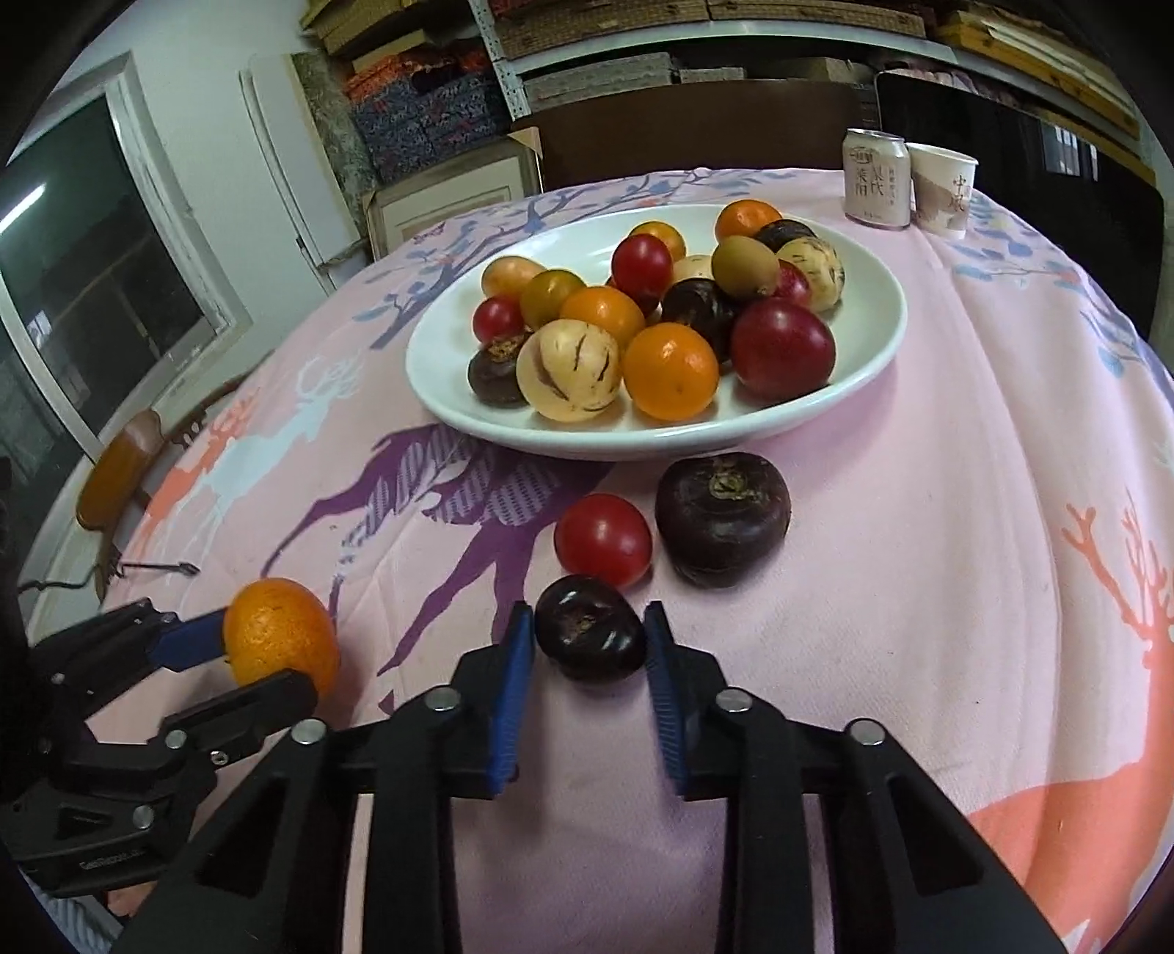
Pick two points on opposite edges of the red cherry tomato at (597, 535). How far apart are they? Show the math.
Actual size ≈ 3.0 cm
Edge pixels: (557, 522), (652, 554)
Size in pixels = √((652 - 557)² + (554 - 522)²) = 100 px
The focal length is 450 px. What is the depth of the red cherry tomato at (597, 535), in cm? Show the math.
Depth = focal length · actual size / size in pixels = 450 · 3.0 / 100 = 13.5 cm
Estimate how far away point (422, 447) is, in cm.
21.8
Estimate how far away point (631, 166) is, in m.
0.91
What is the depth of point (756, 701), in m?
0.08
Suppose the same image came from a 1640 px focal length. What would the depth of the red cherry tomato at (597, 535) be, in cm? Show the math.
Depth = focal length · actual size / size in pixels = 1640 · 3.0 / 100 = 49.2 cm
